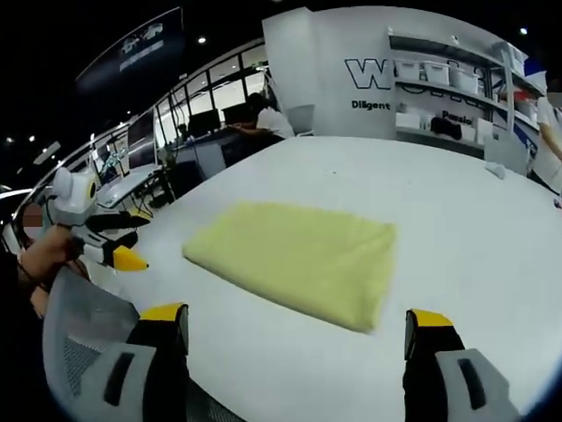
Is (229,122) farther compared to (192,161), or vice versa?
(229,122)

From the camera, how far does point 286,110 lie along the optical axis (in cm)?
225.9

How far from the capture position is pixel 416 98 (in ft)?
5.559

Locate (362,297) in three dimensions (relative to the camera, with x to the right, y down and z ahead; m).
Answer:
(0.101, 0.108, 0.207)

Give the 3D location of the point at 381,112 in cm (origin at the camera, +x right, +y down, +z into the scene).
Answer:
(131.9, -135.2, 207.7)

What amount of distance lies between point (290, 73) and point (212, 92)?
2.417m

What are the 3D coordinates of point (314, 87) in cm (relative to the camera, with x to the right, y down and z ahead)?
(42.6, -166.8, 215.3)

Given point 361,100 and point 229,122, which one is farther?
point 229,122

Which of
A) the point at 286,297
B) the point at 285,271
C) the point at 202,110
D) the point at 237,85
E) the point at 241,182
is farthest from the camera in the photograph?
the point at 202,110

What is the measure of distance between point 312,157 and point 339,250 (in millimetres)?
533

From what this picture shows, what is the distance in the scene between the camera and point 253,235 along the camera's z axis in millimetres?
358

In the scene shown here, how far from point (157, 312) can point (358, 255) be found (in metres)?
0.264

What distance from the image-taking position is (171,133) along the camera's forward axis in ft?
16.045

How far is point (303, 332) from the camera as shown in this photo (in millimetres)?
185

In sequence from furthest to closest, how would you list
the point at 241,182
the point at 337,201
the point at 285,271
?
the point at 241,182
the point at 337,201
the point at 285,271

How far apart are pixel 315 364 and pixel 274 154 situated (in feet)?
2.753

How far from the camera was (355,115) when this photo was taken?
2274mm

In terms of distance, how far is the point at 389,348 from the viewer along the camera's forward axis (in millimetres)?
141

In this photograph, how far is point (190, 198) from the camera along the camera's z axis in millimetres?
599

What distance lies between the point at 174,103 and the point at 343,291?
6072mm

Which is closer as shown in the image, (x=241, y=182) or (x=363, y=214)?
(x=363, y=214)

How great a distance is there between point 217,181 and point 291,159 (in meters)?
0.305

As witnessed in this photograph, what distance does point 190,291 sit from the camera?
261 millimetres
